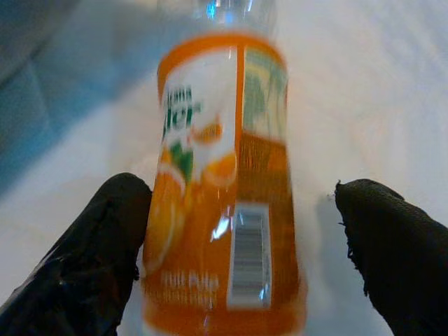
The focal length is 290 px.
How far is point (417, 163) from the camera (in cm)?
14.6
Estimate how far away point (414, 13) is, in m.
0.188
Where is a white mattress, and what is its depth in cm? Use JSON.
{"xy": [367, 59], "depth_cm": 16.9}
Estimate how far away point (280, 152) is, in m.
0.093
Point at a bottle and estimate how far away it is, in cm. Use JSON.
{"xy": [225, 274], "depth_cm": 7.3}
